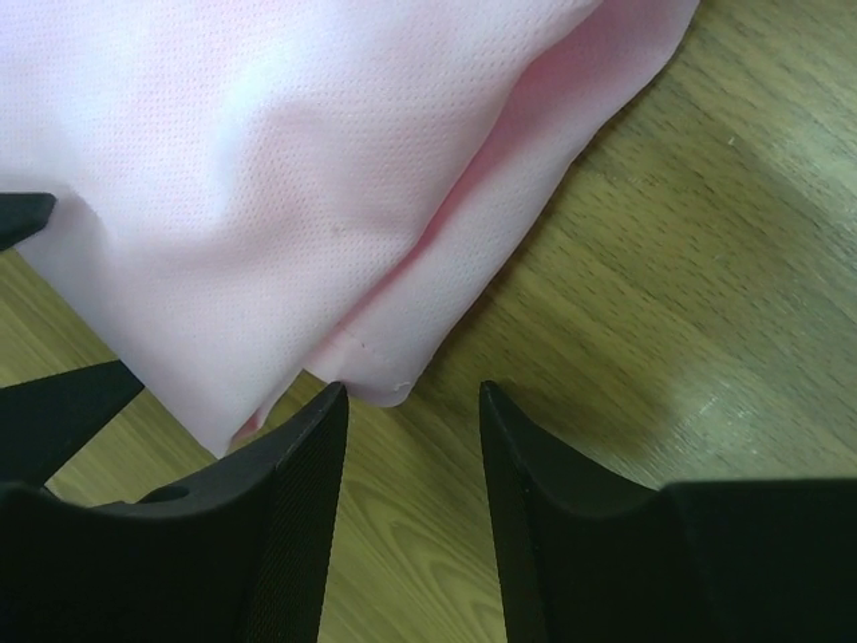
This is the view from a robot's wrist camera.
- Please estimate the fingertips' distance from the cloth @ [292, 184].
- 6.5 centimeters.
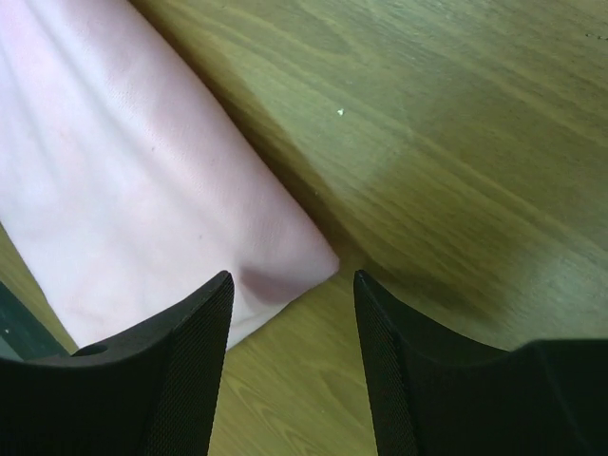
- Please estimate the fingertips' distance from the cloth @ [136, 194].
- 8.4 centimeters.
